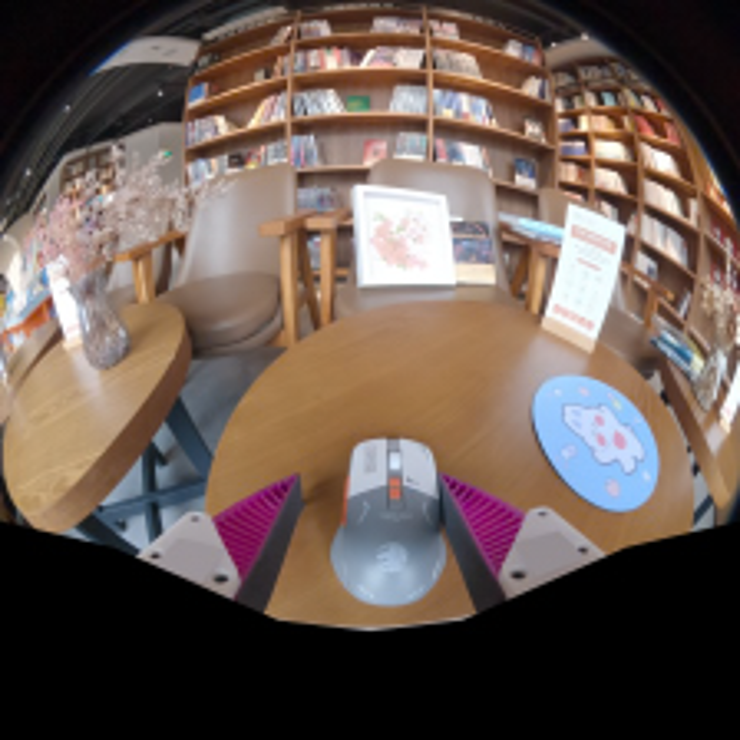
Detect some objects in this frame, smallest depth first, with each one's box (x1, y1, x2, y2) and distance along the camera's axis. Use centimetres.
white sign stand: [542, 205, 624, 353], 32.0 cm
white framed picture: [353, 185, 456, 287], 73.8 cm
brown leather chair: [307, 159, 519, 324], 81.1 cm
book: [449, 221, 496, 284], 81.1 cm
brown leather chair: [155, 165, 317, 357], 86.4 cm
book: [512, 159, 535, 188], 137.4 cm
book: [363, 139, 387, 165], 152.5 cm

